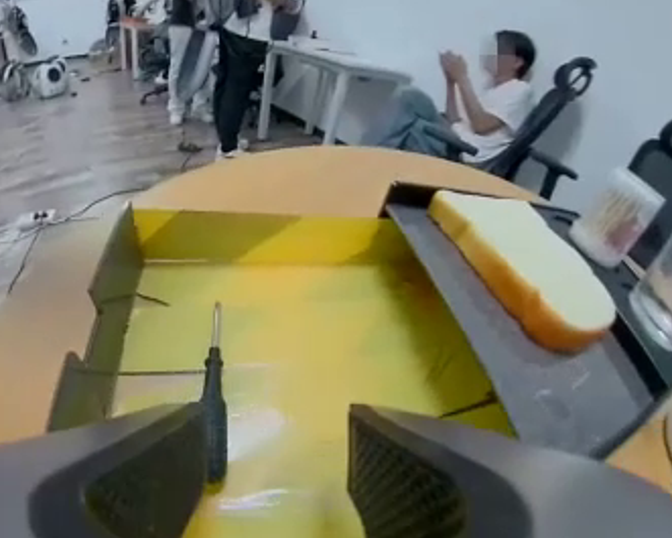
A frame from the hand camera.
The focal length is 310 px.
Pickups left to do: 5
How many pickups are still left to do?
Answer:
5 pickups
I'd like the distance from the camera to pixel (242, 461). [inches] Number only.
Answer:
5.3
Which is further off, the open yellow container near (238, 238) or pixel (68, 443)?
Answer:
open yellow container near (238, 238)
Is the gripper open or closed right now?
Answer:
It's open.
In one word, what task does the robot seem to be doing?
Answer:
Grasping
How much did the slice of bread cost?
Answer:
The photo can't show what the bread cost, so I can't tell.
